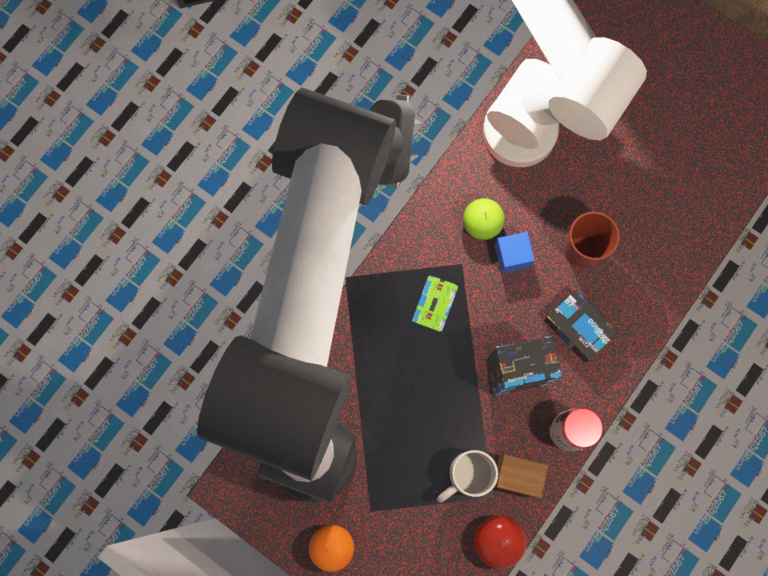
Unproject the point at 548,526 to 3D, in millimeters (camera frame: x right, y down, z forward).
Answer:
(374, 543, 2148)

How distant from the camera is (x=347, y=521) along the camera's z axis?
1.56 meters

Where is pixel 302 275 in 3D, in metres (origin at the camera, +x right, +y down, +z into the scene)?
(-0.086, -0.013, 0.987)

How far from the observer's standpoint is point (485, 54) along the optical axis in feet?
7.78

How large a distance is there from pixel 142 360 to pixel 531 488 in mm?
1095

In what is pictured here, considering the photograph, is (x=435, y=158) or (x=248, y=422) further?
(x=435, y=158)

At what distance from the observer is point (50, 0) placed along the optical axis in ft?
7.90

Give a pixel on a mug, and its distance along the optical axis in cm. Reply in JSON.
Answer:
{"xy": [471, 474], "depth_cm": 156.8}

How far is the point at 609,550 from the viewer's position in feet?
7.01

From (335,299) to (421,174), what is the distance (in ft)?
4.42

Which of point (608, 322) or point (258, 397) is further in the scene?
point (608, 322)

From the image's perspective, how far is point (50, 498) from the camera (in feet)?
7.12

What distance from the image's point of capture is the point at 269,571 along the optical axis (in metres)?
1.99

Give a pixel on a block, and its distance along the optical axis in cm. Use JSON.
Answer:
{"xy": [521, 475], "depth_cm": 150.3}

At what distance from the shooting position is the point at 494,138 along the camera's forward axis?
1.65m

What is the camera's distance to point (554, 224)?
1653 millimetres

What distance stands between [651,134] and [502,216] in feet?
1.06

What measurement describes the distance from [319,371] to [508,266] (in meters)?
0.73

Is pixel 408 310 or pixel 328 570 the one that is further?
pixel 408 310
